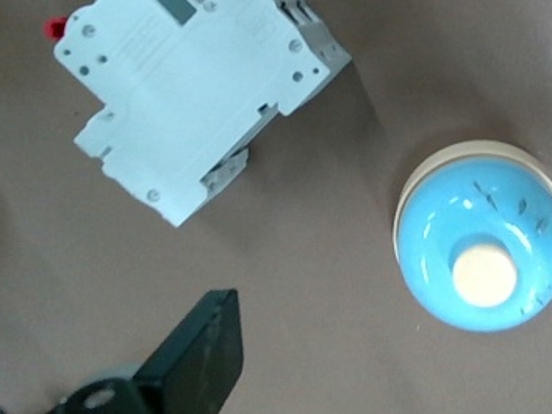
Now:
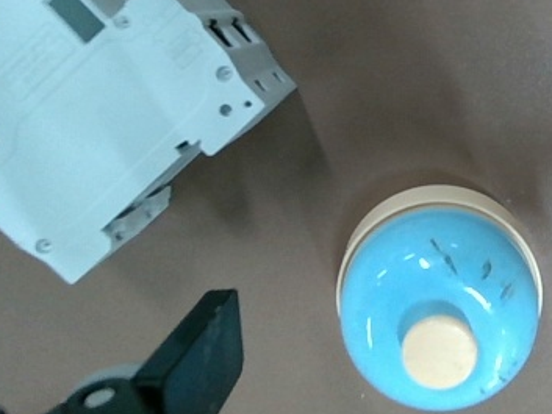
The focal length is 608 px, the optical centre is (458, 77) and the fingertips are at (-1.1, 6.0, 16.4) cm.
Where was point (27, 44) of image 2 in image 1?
[135, 28]
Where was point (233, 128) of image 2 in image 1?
[304, 92]
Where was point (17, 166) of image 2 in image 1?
[130, 129]
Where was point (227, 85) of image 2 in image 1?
[298, 55]
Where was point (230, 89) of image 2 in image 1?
[301, 59]
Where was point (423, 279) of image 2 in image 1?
[468, 216]
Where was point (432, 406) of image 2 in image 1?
[479, 327]
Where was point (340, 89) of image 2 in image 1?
[388, 60]
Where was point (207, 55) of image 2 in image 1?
[280, 31]
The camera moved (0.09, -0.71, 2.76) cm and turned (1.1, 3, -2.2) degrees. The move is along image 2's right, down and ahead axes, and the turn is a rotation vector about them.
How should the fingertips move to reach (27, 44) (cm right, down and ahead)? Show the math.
In image 1: (135, 28)
Lens distortion: small
Corrected for the turn = (135, 28) rotated by (-1.1, -3, 2.2) degrees = (96, 25)
Parallax in x = 96 − 27 = 69 px
Pixels from centre = 96 − 458 = -362 px
Depth = (focal length × move right − pixels from centre × move ahead) ÷ parallax = (608 × 0.09 − (-362) × 2.76) ÷ 69 = (54.72 − (-999.12)) ÷ 69 = 1053.84 ÷ 69 = 15.3 cm
Right of the camera = (x − centre x) × depth ÷ focal length = (27 − 458) × 15.3 ÷ 608 = -10.8 cm
Down from the camera = (y − centre y) × depth ÷ focal length = (44 − 77) × 15.3 ÷ 608 = -0.8 cm
From the fingertips = (right, down, depth) − fingertips = (-10.8, -0.8, 15.3) − (-1.1, 6.0, 16.4) = (-9.7, -6.8, -1.1) cm
Is that point where the fingertips would close? no
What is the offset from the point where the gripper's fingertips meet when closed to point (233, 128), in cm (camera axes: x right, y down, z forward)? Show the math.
In image 1: (304, 92)
Lens distortion: small
Corrected for the turn = (304, 92) rotated by (-1.1, -3, 2.2) degrees = (269, 97)
Parallax in x = 269 − 233 = 36 px
Pixels from centre = 269 − 458 = -189 px
Depth = (focal length × move right − pixels from centre × move ahead) ÷ parallax = (608 × 0.09 − (-189) × 2.76) ÷ 36 = (54.72 − (-521.64)) ÷ 36 = 576.36 ÷ 36 = 16.0 cm
Right of the camera = (x − centre x) × depth ÷ focal length = (233 − 458) × 16.0 ÷ 608 = -5.9 cm
Down from the camera = (y − centre y) × depth ÷ focal length = (128 − 77) × 16.0 ÷ 608 = 1.3 cm
From the fingertips = (right, down, depth) − fingertips = (-5.9, 1.3, 16.0) − (-1.1, 6.0, 16.4) = (-4.8, -4.7, -0.4) cm
Is that point where the fingertips would close? no
